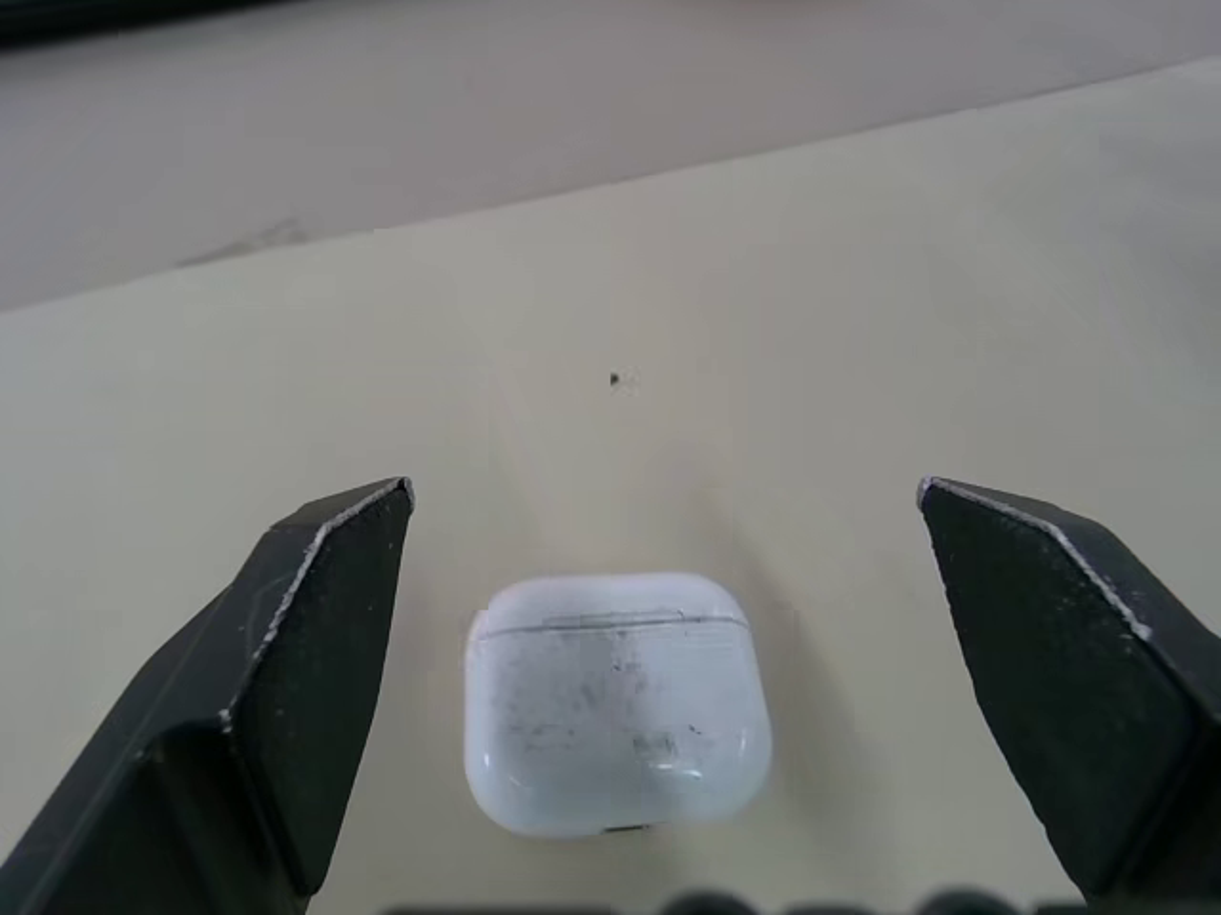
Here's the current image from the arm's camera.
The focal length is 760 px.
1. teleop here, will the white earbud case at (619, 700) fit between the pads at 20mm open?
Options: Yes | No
No
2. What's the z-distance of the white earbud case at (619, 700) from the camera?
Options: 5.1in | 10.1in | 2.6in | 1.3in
5.1in
